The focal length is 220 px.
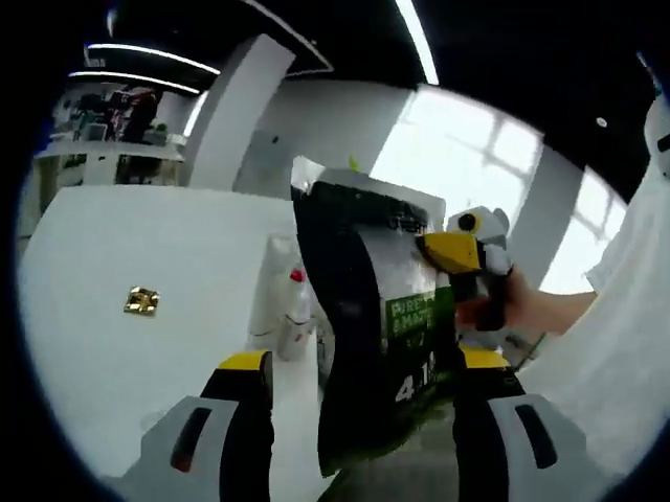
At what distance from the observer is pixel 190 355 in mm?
217

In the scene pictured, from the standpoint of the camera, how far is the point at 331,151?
2.61 metres

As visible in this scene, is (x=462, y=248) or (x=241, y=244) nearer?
(x=462, y=248)

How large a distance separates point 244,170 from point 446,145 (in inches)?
116.05

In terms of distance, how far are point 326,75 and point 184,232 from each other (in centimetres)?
338.4

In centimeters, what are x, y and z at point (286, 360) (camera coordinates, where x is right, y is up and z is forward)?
(-10.8, -15.9, 30.5)

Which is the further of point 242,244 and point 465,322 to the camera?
point 242,244

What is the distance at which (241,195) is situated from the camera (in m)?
1.10

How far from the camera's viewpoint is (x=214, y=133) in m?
1.88

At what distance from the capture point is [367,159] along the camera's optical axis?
2470mm

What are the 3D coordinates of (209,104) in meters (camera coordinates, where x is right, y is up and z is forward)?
(-1.764, 1.852, 1.736)

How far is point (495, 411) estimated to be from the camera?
0.157 ft

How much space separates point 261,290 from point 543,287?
2802 mm

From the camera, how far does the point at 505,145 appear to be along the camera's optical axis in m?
1.88

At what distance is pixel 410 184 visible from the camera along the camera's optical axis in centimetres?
232.7

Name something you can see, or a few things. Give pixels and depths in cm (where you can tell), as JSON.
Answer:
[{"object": "small gold packet", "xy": [142, 300]}, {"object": "black pouch", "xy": [372, 335]}, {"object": "red band", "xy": [297, 275]}, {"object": "pale tube", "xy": [274, 289], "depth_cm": 26.7}]

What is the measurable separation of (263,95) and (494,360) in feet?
10.33

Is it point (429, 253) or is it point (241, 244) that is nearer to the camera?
point (429, 253)
